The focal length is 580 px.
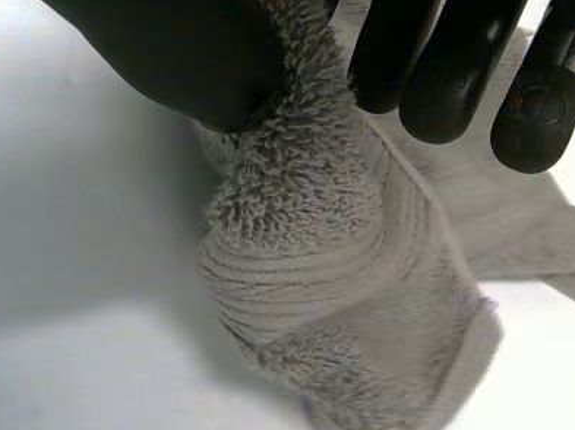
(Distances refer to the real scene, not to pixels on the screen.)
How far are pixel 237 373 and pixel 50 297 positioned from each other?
2.27 inches

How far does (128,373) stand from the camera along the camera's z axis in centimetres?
16.0

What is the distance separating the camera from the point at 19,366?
14.5 centimetres

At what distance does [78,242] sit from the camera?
161mm

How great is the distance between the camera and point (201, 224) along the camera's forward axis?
18.4 cm

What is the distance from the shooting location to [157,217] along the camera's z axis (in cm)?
17.6

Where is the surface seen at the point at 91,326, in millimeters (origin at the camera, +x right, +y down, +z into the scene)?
(-50, 28, 158)

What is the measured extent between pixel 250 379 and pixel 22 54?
11.4 cm

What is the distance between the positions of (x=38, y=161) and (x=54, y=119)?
0.014 m

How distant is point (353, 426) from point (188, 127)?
0.110 metres

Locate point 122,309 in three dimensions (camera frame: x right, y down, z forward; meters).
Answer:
(-0.044, 0.025, 0.163)

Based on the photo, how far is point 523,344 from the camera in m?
0.276

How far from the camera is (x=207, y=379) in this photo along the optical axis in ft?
0.567

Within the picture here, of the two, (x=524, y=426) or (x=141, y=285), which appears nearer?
(x=141, y=285)

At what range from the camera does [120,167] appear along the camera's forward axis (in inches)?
6.81

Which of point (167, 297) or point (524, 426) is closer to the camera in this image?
point (167, 297)

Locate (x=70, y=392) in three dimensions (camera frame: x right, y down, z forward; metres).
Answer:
(-0.052, 0.043, 0.151)

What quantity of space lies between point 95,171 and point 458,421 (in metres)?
0.167

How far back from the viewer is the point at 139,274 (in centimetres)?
16.9
